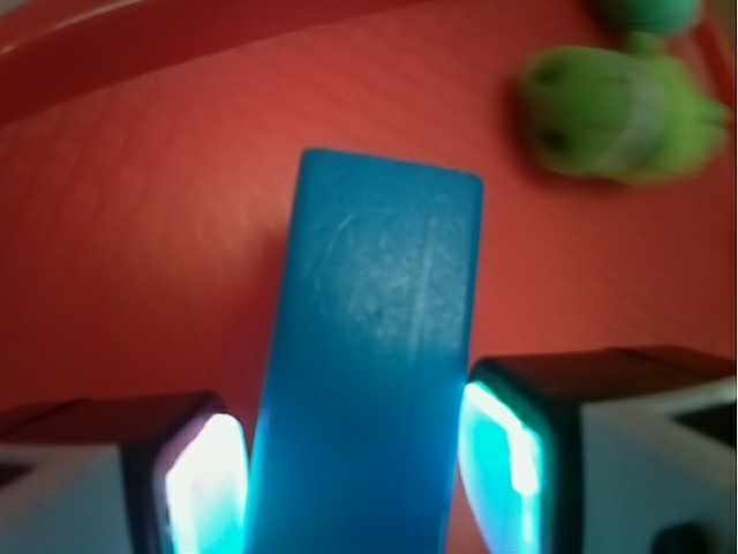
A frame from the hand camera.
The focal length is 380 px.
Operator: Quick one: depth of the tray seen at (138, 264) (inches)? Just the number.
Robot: 3.4
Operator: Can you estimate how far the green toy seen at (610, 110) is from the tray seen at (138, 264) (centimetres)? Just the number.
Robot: 11.6
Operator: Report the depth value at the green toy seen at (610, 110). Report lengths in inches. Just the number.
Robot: 3.3
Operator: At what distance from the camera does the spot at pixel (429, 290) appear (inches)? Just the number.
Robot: 2.6
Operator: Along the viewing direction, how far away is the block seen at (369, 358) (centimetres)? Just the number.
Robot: 6.5
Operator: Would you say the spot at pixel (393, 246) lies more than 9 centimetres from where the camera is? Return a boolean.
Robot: false
